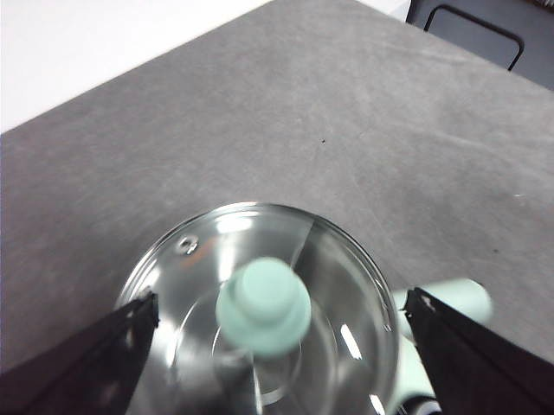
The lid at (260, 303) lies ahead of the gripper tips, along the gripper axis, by 5.5 centimetres.
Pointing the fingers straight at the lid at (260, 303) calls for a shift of 1.2 centimetres left and 3.8 centimetres down.
